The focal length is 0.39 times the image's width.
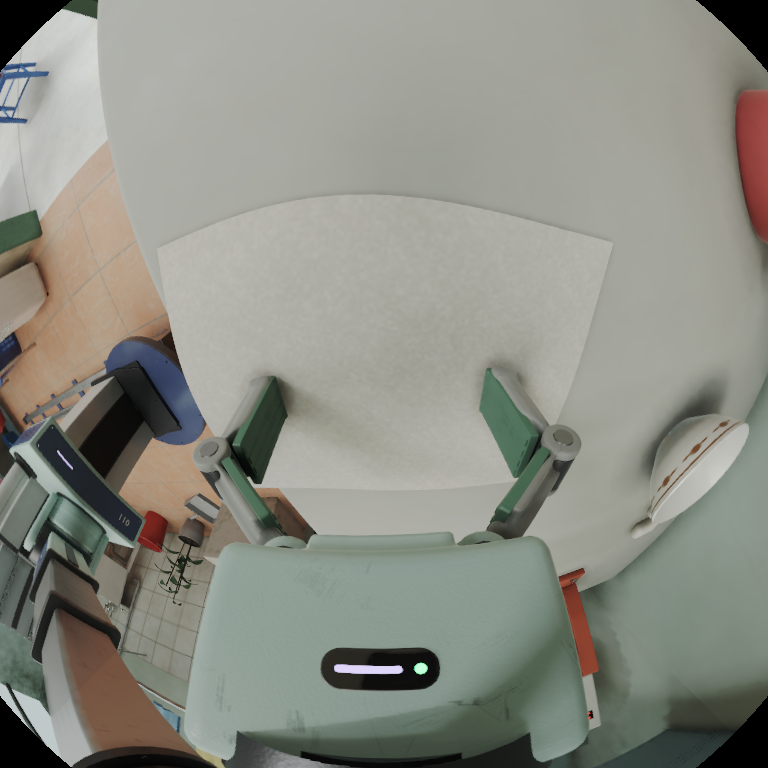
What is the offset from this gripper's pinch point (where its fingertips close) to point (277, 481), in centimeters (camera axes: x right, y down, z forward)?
(-6.8, 5.9, 3.9)

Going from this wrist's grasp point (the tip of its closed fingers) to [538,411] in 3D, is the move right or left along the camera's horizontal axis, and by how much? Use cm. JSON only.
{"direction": "right", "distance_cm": 5.8}

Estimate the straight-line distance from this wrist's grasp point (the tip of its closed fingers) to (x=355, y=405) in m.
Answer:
0.02

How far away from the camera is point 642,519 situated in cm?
27.5

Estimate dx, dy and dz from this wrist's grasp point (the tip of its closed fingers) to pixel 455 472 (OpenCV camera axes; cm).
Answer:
(4.3, 5.0, 3.5)

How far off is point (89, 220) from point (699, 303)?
1501 mm

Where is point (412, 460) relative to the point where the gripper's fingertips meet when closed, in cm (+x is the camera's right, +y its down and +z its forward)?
(1.6, 4.0, 2.8)

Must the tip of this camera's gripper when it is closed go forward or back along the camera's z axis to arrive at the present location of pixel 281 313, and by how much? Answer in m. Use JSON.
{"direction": "back", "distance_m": 0.023}

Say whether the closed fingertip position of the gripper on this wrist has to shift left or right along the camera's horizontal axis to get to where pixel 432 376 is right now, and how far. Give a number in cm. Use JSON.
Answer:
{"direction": "right", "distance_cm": 2.2}

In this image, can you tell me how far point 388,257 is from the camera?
0.10 m

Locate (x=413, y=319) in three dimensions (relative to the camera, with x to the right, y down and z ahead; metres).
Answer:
(0.012, -0.026, 0.116)

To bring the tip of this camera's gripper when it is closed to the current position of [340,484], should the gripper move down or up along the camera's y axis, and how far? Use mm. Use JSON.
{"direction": "down", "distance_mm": 59}

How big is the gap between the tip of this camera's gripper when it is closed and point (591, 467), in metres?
0.17

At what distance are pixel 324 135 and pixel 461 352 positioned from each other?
102 mm

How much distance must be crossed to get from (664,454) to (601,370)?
4.90 inches

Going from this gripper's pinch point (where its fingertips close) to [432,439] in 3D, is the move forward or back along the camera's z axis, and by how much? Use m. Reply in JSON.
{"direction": "forward", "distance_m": 0.019}

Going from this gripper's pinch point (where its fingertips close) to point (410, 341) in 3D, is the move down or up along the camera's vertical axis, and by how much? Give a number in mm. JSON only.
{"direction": "up", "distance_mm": 21}

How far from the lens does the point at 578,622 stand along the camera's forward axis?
12.64 inches

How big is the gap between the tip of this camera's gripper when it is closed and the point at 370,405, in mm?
10

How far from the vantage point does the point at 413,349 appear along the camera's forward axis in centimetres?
12.4
